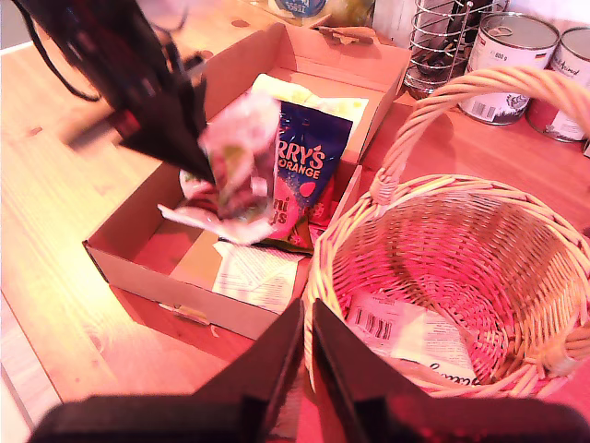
### Work out which of the white pouch at column 407, row 332 and the point at column 12, row 182 is closer to the camera. Return JSON.
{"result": "white pouch at column 407, row 332"}

### The held pouch at column 236, row 161 is how far from the camera? Report lengths in meters. Return JSON.
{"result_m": 0.353}

### Estimate the distance between the camera and the point at column 31, row 343. Report lengths in meters. Return JSON.
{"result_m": 0.372}

